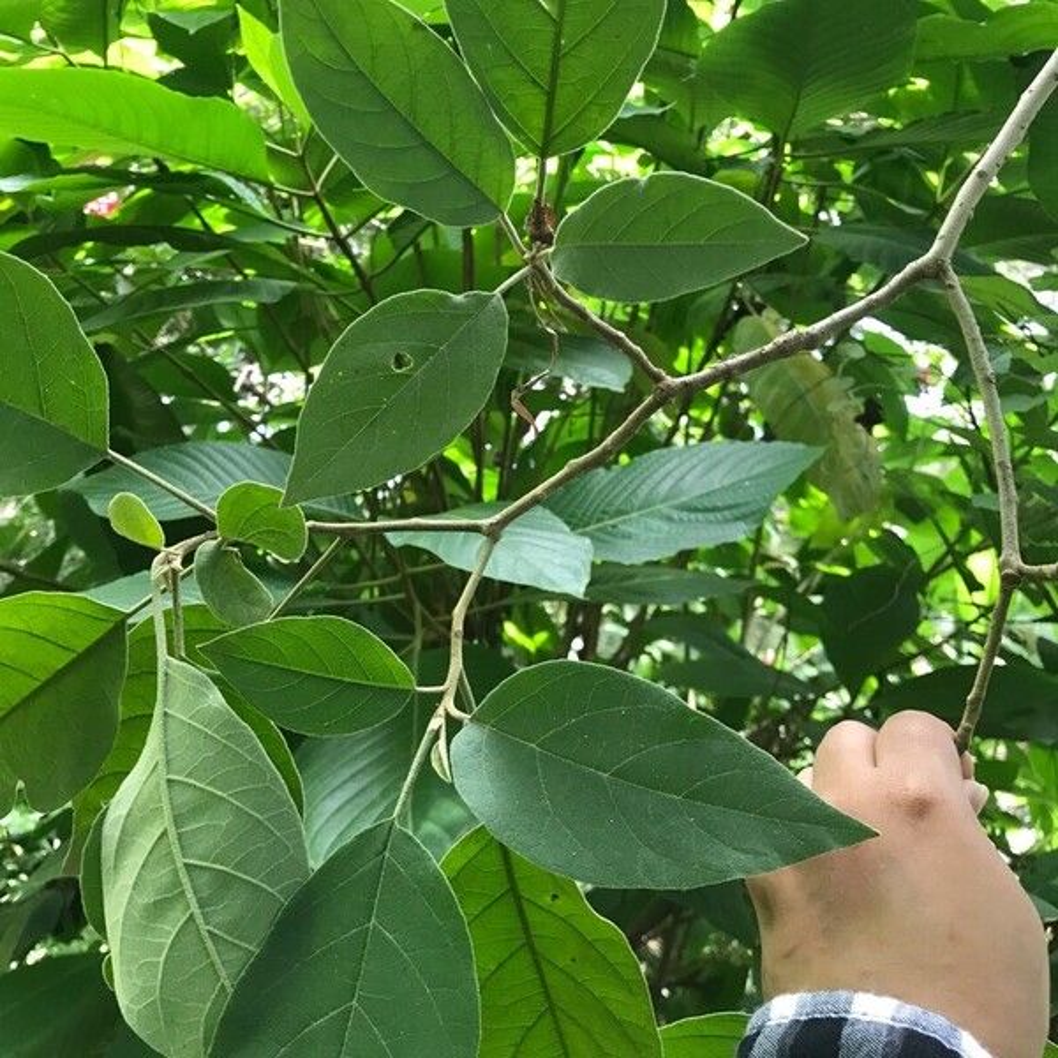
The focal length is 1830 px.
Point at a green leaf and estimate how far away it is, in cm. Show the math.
Pixel: (632, 785)
Opposite edges: (459, 736), (868, 834)
Size in the image = √((868 − 459)² + (834 − 736)²) = 421 px
Real size ≈ 11.7 cm
Distance from the camera = focal length × real size / size in the image = 1830 × 11.7 / 421 = 50.9 cm
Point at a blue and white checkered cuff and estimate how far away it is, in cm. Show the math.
Pixel: (852, 1028)
Opposite edges: (750, 1025), (988, 1053)
Size in the image = √((988 − 750)² + (1053 − 1025)²) = 240 px
Real size ≈ 7.8 cm
Distance from the camera = focal length × real size / size in the image = 1830 × 7.8 / 240 = 59.5 cm
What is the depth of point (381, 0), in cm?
53.5
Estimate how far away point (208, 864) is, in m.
0.512
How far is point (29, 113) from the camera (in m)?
0.844
